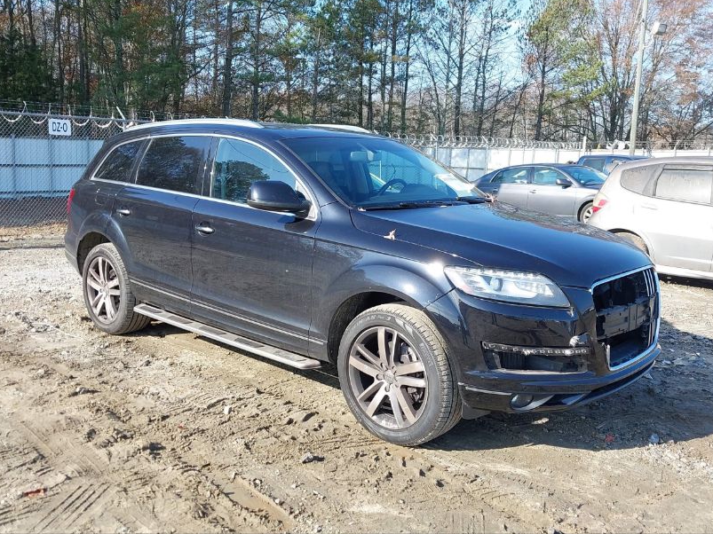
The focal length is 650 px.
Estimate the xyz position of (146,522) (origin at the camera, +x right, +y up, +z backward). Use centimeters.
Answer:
(-96, -116, -296)

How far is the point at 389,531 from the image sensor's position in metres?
2.96

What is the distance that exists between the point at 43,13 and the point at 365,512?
4087cm

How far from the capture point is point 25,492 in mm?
3185

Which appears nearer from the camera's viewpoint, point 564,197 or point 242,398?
point 242,398

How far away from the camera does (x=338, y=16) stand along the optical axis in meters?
39.4

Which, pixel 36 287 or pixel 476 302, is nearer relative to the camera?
pixel 476 302

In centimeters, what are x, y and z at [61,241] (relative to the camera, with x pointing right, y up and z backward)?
(-520, 45, -1153)

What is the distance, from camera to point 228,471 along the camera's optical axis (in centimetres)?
346

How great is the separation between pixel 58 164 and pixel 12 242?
306 inches

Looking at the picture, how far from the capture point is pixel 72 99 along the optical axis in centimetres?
3400

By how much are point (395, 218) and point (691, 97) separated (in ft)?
163

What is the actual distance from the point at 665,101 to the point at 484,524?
1987 inches

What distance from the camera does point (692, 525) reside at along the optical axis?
121 inches

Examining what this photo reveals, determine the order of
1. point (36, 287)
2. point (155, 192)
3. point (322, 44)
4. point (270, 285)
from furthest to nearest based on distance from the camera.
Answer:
point (322, 44), point (36, 287), point (155, 192), point (270, 285)

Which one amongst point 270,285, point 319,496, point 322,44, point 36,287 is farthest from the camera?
point 322,44

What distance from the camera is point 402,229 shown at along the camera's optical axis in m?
3.84

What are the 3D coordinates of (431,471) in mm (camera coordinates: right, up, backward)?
(403, -1105, -3526)

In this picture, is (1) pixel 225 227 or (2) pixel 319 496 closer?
(2) pixel 319 496

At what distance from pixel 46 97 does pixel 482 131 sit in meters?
30.3

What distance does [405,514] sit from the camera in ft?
10.2

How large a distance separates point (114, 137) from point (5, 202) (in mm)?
12923

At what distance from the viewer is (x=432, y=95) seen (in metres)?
47.0
